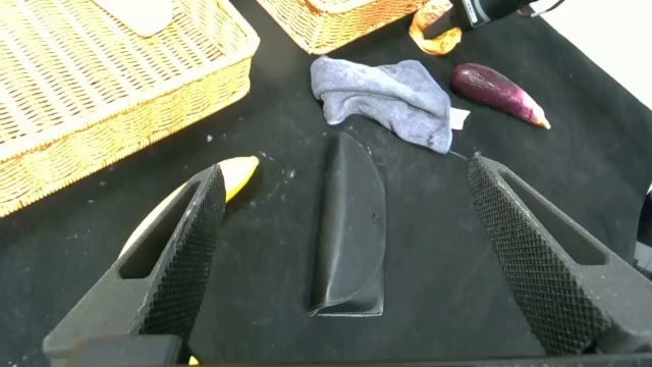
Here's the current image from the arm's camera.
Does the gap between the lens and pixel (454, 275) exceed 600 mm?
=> no
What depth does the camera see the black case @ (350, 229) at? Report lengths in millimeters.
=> approximately 295 mm
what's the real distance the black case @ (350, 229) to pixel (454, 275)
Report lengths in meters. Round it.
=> approximately 0.14 m
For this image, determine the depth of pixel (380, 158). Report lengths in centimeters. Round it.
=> approximately 38 cm
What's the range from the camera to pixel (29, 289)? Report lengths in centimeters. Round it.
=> approximately 24 cm
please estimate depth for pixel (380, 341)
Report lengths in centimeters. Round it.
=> approximately 29 cm
